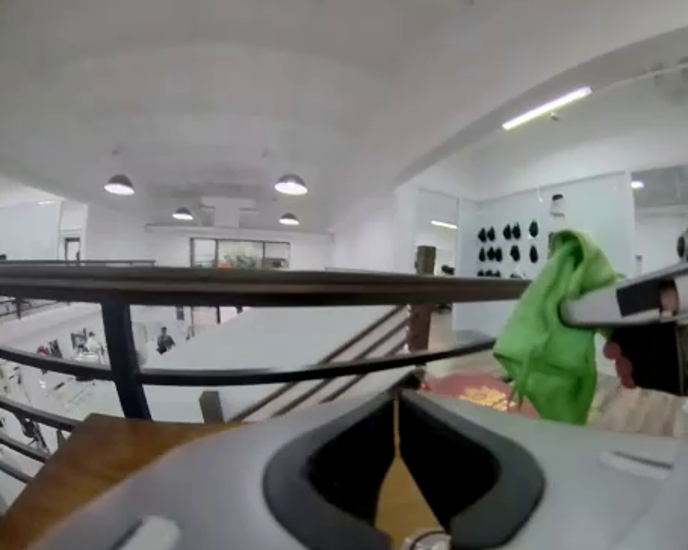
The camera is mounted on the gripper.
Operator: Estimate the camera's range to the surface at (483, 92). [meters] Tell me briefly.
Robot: I'd say 1.18m.
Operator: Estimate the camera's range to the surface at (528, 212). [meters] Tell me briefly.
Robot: I'd say 2.45m.
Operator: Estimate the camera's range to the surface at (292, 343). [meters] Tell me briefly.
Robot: I'd say 1.91m.
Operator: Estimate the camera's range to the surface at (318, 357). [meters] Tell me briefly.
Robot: I'd say 1.94m.
